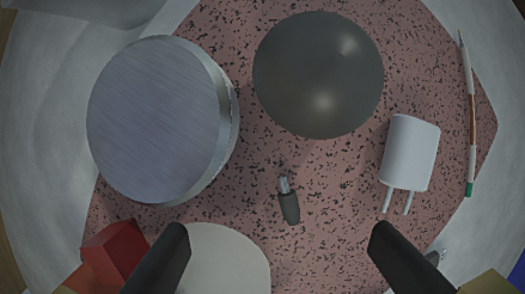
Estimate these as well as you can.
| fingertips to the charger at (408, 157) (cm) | 8.3 |
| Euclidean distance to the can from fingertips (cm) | 7.5 |
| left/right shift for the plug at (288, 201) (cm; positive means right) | +0.6 |
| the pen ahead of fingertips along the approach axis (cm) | 3.4 |
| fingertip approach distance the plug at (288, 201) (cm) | 2.9 |
